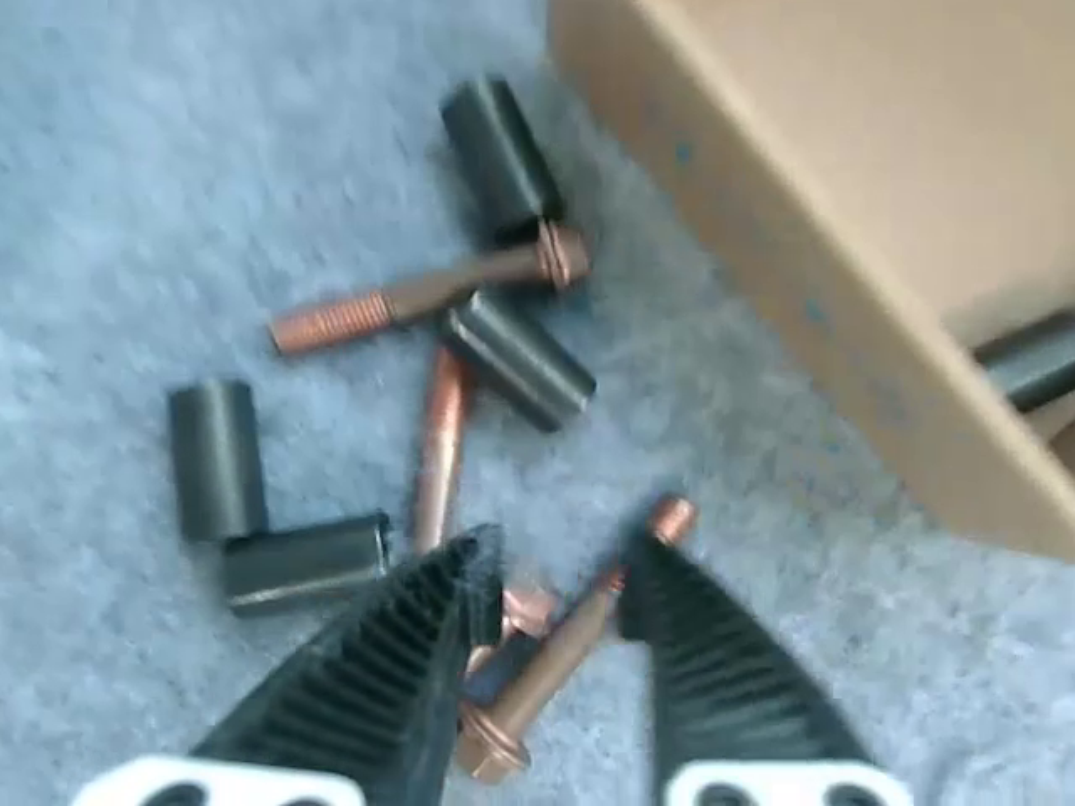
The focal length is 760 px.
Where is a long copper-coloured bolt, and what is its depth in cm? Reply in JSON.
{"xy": [555, 261], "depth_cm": 16.7}
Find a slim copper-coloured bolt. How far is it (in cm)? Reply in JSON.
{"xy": [449, 390], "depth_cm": 17.0}
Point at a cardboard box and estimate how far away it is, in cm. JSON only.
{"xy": [867, 155], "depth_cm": 18.5}
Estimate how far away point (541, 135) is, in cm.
18.5
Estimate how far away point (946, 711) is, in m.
0.17
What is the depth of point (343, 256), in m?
0.18
